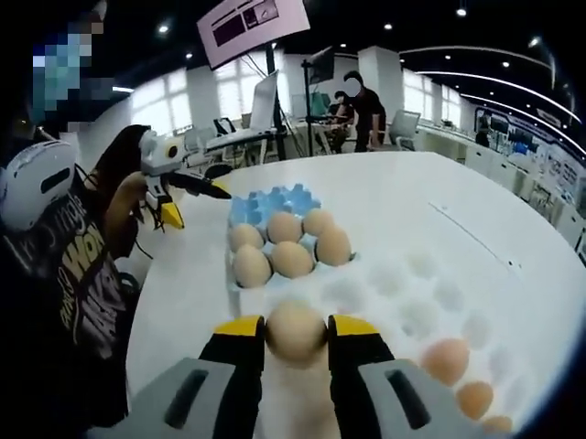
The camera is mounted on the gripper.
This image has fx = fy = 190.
Prompt: Please verify whether the lens is less than 100 millimetres from pixel (228, 307). (yes/no)
Response: no

Prompt: Is pixel (450, 225) nearer the camera than pixel (263, 245) is? (yes/no)
Response: no

Prompt: Distance of pixel (298, 155) from the lens (millimetres)? A rough figure will do. Don't use digits.
Response: two thousand one hundred thirty-four millimetres

